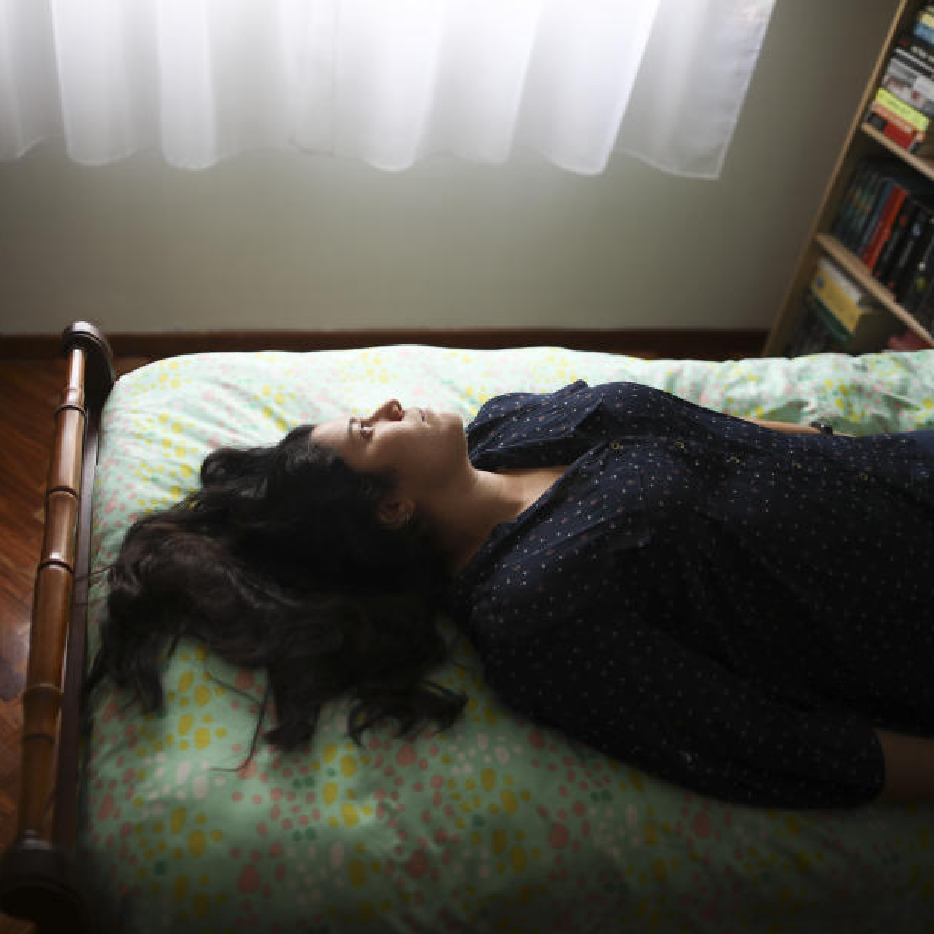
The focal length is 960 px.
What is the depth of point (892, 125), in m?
2.119
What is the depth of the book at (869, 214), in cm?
227.3
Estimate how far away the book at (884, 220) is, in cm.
220.5
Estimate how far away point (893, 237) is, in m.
2.176
